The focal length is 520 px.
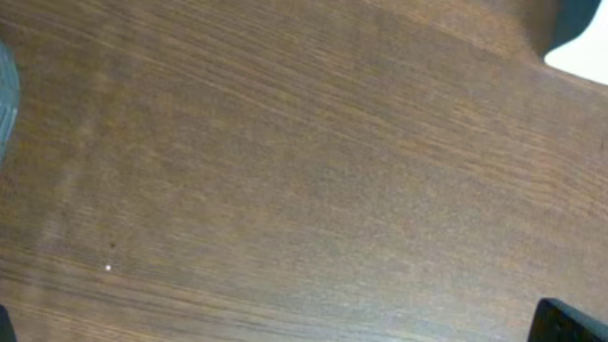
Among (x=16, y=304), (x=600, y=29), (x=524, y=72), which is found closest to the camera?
(x=16, y=304)

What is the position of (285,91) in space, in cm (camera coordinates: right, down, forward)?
(-1.4, -5.9, 38.6)

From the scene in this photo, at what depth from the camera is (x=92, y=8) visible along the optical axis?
0.350 metres

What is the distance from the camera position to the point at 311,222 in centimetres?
39.4

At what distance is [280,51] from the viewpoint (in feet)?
1.262

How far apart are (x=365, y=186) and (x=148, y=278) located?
175mm

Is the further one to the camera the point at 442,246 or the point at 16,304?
the point at 442,246

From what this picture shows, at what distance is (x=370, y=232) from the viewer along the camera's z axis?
1.333 ft

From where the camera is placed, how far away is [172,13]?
363mm

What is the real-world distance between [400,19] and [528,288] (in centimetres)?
24.5

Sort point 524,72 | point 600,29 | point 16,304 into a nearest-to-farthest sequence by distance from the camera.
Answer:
point 16,304
point 600,29
point 524,72

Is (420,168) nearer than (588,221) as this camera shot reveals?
Yes

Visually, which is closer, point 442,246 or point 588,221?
point 442,246

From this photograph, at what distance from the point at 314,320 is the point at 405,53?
0.218 m

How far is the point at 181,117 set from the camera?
367 mm

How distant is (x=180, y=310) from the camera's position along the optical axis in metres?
0.371

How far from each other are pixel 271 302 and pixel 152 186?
0.401 ft

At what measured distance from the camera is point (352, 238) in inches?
15.86

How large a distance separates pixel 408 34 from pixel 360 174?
11.8 cm

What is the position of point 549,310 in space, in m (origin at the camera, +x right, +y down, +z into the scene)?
(0.041, 0.024, 0.091)

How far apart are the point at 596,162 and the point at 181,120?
0.351 m

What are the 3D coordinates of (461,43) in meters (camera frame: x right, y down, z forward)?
(0.127, -0.103, 0.422)

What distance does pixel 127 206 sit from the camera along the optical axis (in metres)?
0.360
